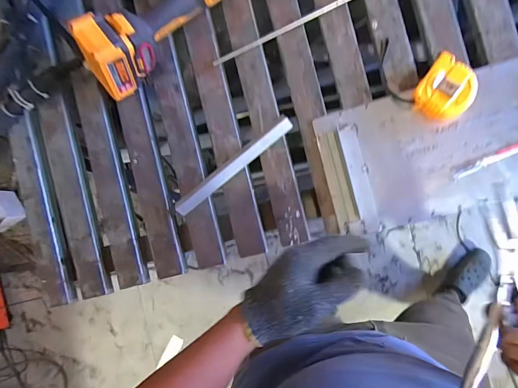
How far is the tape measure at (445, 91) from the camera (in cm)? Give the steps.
Edge pixels: (466, 64), (426, 119)
Real span ≈ 10.1 cm
Span in the image = √((466 − 426)² + (119 − 64)²) = 68 px
Focal length ≈ 340 px
Depth = focal length × real span / span in the image = 340 × 10.1 / 68 = 50.5 cm
